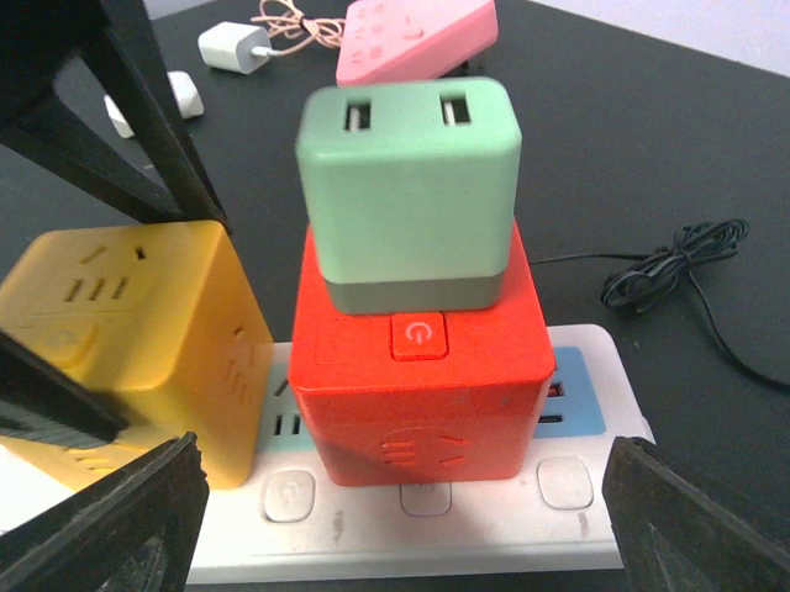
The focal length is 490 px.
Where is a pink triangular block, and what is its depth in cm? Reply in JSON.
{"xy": [419, 30], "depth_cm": 33.9}
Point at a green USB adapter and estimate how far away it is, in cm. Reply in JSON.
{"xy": [406, 197], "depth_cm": 9.0}
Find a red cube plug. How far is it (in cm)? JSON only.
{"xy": [419, 396], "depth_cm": 10.6}
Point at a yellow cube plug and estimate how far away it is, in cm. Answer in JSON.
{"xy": [136, 332], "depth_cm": 11.6}
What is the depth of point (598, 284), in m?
0.23
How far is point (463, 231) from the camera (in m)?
0.10
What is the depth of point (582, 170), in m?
0.29
